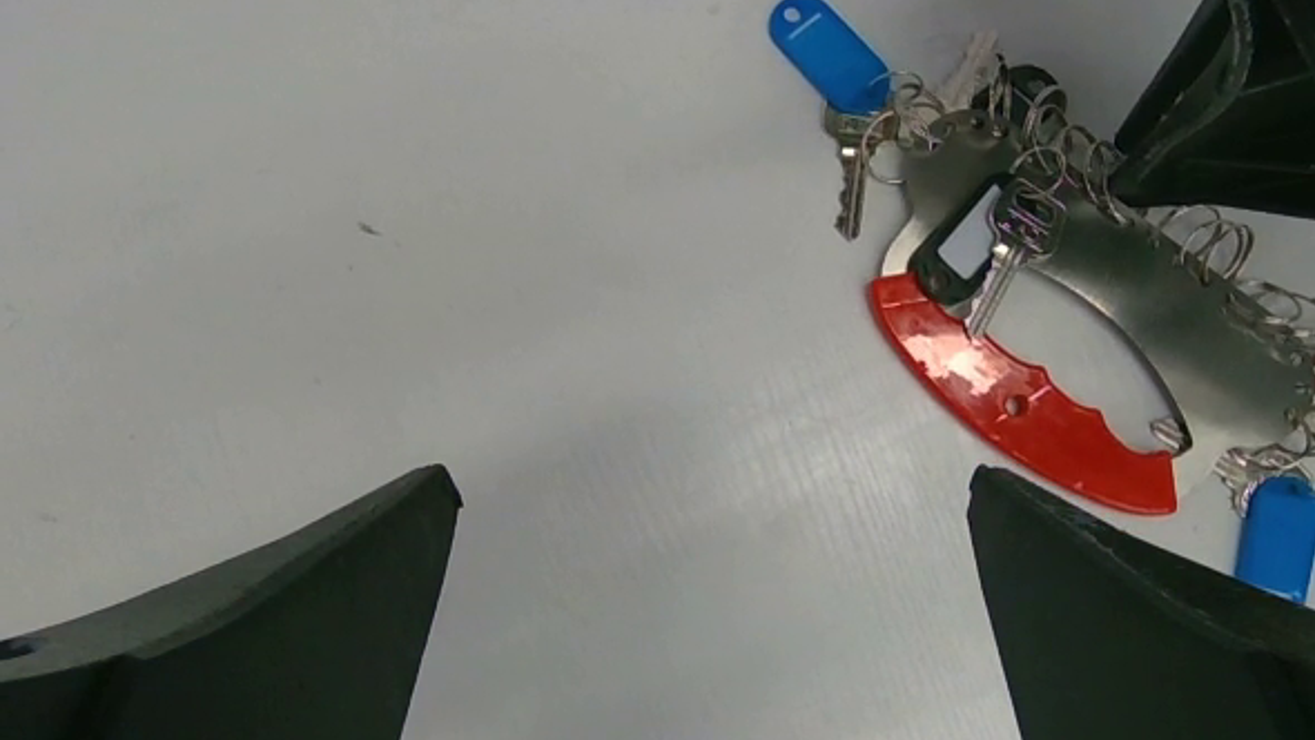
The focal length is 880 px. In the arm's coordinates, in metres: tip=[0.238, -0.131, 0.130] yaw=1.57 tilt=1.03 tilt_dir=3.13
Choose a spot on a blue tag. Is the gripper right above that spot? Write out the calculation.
Blue tag: at (810, 34)
Going straight down, the gripper lands at: (683, 507)
Offset right in the picture ≈ 0.042 m
Offset up in the picture ≈ 0.154 m
Picture right, in the arm's axes = (cos(yaw), sin(yaw)) = (cos(1.57), sin(1.57)) = (0.001, 1.000)
Picture up, in the arm's axes = (-sin(yaw), cos(yaw)) = (-1.000, 0.001)
Move = offset right × picture right + offset up × picture up = 0.042 × (0.001, 1.000) + 0.154 × (-1.000, 0.001) = (-0.154, 0.042) m
New position = tip + move = (0.238, -0.131) + (-0.154, 0.042) = (0.084, -0.089) m
Distance to move = √((-0.154)² + 0.042²) = 0.160 m
Lined up (within 0.02 m)? 0.160 ≥ 0.02, so no
